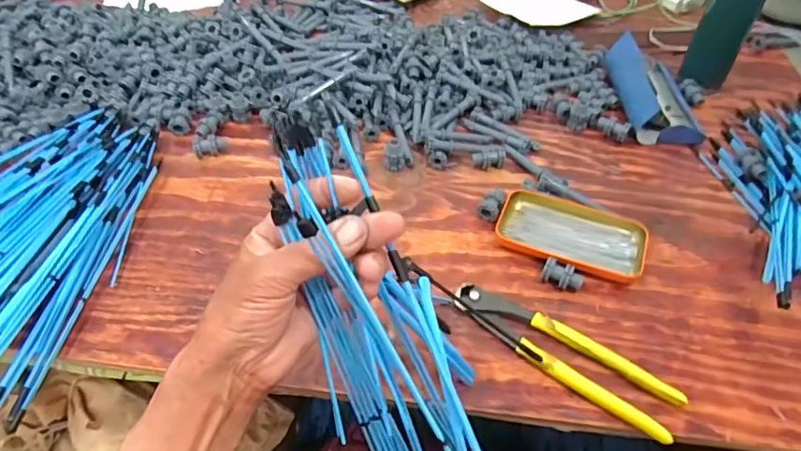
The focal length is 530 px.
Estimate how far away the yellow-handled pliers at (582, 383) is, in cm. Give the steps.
Edges: (473, 317), (673, 439)
Real size parallel to the image plane ≈ 20.2 cm
Size in the image = √((673 - 473)² + (439 - 317)²) = 234 px
Distance from the camera = focal length × real size / size in the image = 530 × 20.2 / 234 = 45.8 cm
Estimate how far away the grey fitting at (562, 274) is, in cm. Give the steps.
Edges: (542, 268), (583, 284)
Real size parallel to the image plane ≈ 4.2 cm
Size in the image = √((583 - 542)² + (284 - 268)²) = 44 px
Distance from the camera = focal length × real size / size in the image = 530 × 4.2 / 44 = 50.6 cm
